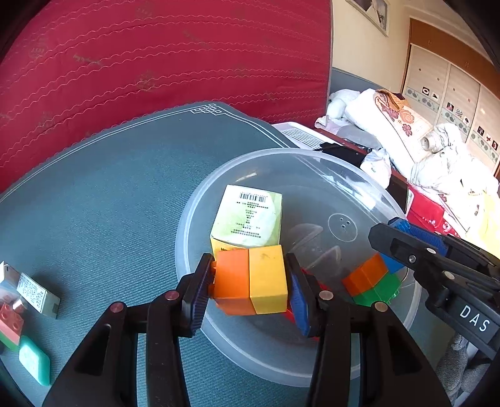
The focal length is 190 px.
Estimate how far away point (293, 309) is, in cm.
8.7
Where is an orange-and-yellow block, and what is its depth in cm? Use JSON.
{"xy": [250, 277], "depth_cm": 9.5}
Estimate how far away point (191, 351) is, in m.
0.105
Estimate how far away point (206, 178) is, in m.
0.168
